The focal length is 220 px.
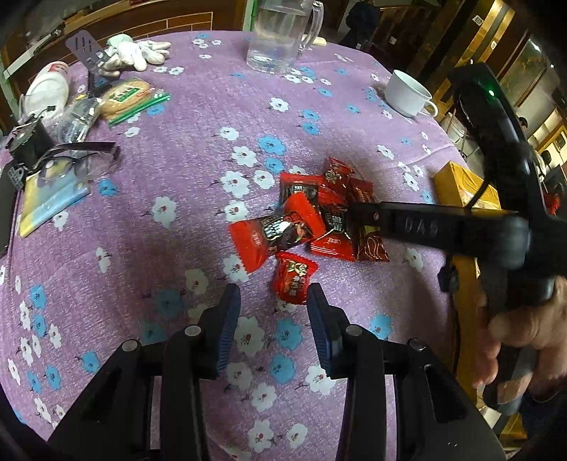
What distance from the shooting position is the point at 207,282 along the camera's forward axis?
0.14 m

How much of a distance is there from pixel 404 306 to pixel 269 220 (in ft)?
0.48

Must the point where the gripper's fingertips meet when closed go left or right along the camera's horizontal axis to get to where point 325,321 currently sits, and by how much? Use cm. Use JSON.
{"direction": "right", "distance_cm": 2.2}

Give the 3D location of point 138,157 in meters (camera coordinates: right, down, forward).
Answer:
(-0.127, -0.071, 0.170)

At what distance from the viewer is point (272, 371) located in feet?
0.42

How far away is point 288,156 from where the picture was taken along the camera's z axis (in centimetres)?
20.5

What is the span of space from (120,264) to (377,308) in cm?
20.7

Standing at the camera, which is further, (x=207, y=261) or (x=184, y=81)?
(x=184, y=81)

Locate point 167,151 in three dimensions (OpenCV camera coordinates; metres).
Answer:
(-0.099, -0.076, 0.179)

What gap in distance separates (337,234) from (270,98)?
0.642 ft

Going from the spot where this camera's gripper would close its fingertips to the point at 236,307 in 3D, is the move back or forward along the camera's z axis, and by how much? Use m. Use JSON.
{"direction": "back", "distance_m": 0.020}

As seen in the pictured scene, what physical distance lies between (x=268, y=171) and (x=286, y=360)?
0.15 m

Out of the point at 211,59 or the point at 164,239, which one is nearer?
the point at 164,239

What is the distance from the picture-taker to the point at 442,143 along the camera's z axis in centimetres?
30.7

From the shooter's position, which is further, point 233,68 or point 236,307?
point 233,68

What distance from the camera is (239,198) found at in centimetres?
17.4

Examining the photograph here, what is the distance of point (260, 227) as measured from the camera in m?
0.16

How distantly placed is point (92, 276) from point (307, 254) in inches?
6.83

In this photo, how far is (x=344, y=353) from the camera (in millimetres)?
67

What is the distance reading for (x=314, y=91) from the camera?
0.27 meters

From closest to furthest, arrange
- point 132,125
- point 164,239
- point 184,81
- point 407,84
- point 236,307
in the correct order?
point 236,307
point 164,239
point 132,125
point 184,81
point 407,84

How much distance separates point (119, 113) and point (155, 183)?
0.413ft

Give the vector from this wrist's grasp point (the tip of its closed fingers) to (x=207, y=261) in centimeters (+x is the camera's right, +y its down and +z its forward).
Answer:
(-4.5, -1.5, 1.8)

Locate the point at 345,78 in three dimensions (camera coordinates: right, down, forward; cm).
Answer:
(13.4, -28.3, 31.4)

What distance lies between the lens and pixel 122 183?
15.7cm

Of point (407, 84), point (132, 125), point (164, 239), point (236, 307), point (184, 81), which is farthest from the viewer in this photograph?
point (407, 84)

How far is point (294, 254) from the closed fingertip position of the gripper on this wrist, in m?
0.04
